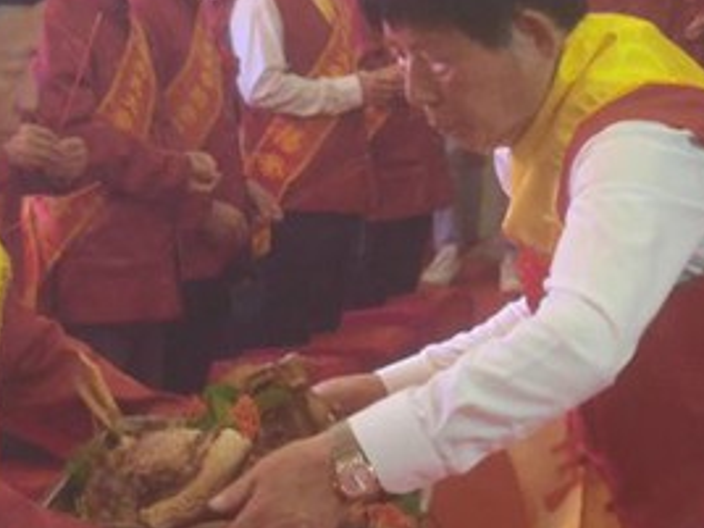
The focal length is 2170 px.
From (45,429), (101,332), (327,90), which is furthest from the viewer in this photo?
(327,90)

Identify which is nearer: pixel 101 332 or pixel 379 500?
pixel 379 500

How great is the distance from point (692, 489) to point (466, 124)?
39 centimetres

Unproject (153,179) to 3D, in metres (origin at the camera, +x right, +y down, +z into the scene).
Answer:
(-0.37, -0.16, 4.09)

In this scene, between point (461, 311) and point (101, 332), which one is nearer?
point (101, 332)

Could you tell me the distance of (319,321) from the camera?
5.82m

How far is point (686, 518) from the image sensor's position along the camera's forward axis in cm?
187

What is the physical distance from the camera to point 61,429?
2118 mm

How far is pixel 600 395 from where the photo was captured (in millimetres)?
1859

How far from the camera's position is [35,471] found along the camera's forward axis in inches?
85.1

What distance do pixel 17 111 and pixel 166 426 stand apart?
0.37 m

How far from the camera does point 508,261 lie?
23.4 feet

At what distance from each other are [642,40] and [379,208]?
425 centimetres

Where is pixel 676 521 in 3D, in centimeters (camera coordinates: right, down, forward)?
(28, 22, 187)

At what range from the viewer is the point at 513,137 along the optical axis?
1.99 m

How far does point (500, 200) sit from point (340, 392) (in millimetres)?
5724

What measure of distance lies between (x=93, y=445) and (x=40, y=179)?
1.99 metres

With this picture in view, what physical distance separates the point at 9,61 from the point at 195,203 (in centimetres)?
260

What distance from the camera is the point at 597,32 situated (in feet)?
6.36

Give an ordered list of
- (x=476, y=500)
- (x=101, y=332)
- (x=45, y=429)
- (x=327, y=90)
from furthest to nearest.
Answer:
(x=327, y=90)
(x=101, y=332)
(x=476, y=500)
(x=45, y=429)

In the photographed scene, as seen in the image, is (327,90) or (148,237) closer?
(148,237)

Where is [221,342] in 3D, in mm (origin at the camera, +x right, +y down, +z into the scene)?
(-309, 187, 5146)

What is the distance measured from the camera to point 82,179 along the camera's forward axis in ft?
13.1
